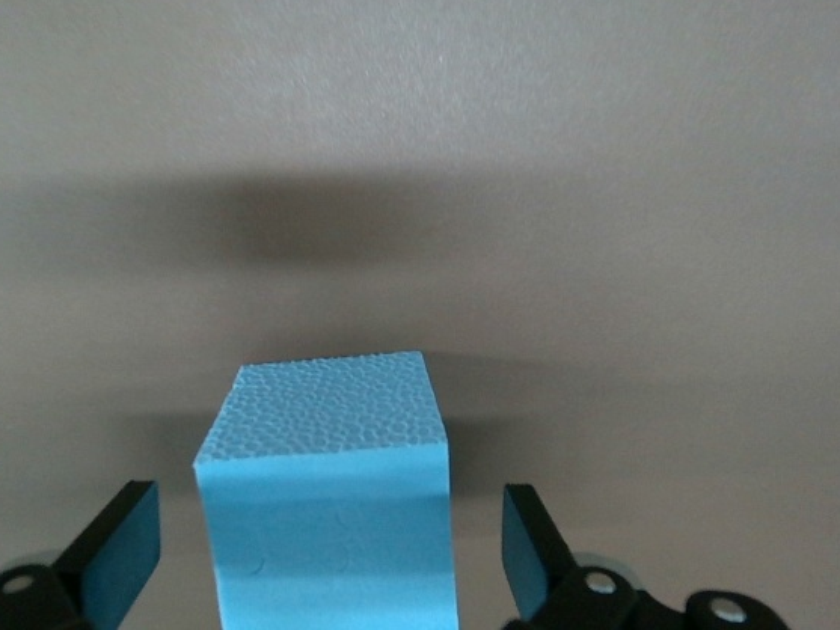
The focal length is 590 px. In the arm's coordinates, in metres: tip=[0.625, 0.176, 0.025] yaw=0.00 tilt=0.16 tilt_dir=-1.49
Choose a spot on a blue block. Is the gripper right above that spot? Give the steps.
Blue block: pixel (328, 495)
Where the gripper would land: (332, 495)
Error right in the image ≈ 0.000 m
Error up in the image ≈ 0.019 m
Image right, in the arm's axes = (cos(yaw), sin(yaw)) = (cos(0.00), sin(0.00)) = (1.000, 0.000)
Image up, in the arm's axes = (-sin(yaw), cos(yaw)) = (0.000, 1.000)
Move = error right × image right + error up × image up = 0.000 × (1.000, 0.000) + 0.019 × (0.000, 1.000) = (0.000, 0.019) m
Target = tip + move = (0.625, 0.176) + (0.000, 0.019) = (0.625, 0.195) m
Length of the move = √(0.000² + 0.019²) = 0.019 m
Lined up (within 0.02 m)? 0.019 < 0.02, so yes
